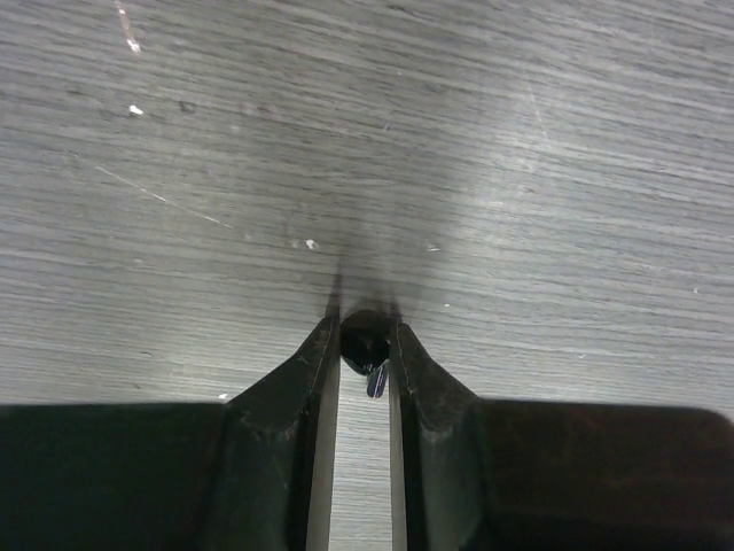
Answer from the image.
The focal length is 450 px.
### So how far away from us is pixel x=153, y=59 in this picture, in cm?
Roughly 10.4 centimeters from the viewpoint.

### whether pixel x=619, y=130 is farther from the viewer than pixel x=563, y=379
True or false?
False.

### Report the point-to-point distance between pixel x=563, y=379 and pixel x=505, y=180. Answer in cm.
Just about 8.7 centimeters.

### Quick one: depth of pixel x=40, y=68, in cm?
Looks like 10.4 centimeters.

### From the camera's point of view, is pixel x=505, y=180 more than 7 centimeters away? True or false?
True.

